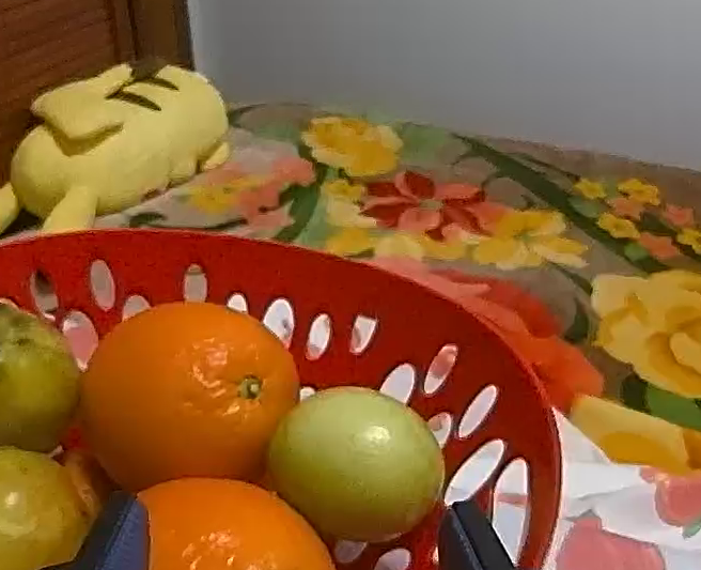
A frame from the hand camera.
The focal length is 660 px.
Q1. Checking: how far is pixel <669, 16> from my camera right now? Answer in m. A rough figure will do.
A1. 1.6 m

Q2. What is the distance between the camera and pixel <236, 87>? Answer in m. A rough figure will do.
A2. 2.3 m

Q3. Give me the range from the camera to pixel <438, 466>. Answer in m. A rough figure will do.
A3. 0.2 m

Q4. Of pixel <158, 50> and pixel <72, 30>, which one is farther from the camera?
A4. pixel <158, 50>

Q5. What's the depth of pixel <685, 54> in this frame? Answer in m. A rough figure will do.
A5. 1.7 m

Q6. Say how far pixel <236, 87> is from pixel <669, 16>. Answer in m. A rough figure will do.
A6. 1.5 m

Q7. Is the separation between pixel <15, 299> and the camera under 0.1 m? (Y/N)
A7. N

